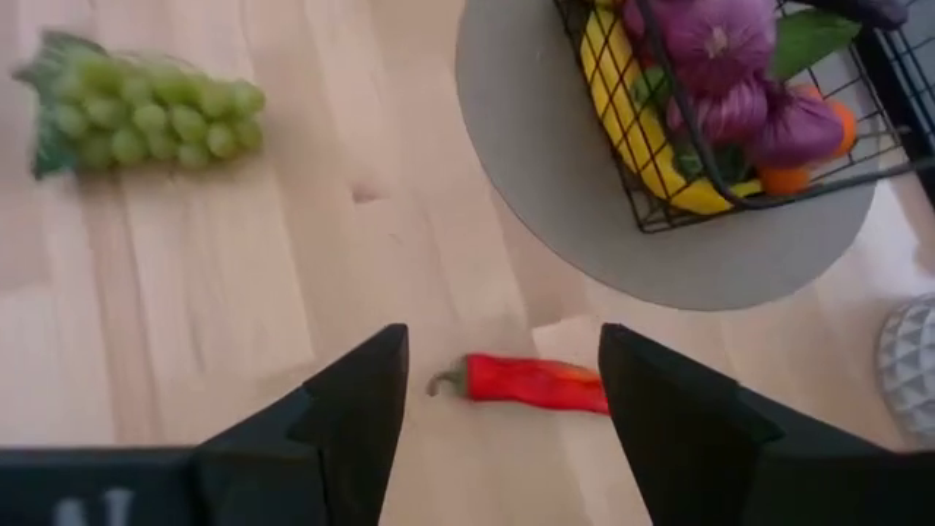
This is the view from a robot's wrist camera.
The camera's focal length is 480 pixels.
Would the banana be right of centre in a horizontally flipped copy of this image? no
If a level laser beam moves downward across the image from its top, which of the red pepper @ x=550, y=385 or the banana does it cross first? the banana
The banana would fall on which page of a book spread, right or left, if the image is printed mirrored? left
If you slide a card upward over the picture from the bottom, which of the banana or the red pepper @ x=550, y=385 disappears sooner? the red pepper
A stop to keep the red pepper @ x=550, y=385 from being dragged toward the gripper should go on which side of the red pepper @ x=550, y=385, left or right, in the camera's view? left
